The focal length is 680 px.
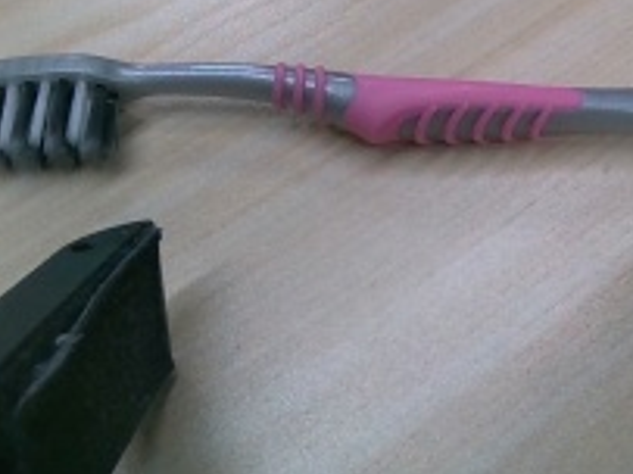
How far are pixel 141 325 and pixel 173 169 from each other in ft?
0.147

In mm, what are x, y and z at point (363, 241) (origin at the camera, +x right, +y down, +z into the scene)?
(8, 1, 113)

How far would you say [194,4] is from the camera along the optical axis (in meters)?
0.140

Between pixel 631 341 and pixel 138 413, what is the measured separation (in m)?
0.072

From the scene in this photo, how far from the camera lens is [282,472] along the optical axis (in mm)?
98

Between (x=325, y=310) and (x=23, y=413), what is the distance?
0.053 m

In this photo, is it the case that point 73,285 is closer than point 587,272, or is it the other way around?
point 73,285

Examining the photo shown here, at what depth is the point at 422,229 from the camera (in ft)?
0.371

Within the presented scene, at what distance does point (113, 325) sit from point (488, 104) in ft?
0.226

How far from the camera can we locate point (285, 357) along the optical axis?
0.105 m

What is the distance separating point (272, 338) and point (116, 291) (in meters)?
0.034

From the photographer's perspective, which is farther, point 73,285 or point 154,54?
point 154,54

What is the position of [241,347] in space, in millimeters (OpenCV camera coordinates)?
(-11, 17, 107)

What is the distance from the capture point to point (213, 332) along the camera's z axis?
0.356 feet

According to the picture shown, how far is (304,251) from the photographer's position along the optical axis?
4.45 inches

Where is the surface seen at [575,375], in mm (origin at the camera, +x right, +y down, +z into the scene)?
(39, 21, 100)

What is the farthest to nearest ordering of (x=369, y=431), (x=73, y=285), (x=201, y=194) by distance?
1. (x=201, y=194)
2. (x=369, y=431)
3. (x=73, y=285)

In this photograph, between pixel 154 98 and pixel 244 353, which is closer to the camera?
pixel 244 353

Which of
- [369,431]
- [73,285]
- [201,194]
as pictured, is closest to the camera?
[73,285]

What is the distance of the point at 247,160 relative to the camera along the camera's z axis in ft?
0.400

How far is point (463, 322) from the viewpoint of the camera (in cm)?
10.5

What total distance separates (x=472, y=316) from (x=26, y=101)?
0.271 feet

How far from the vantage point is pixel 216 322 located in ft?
0.358
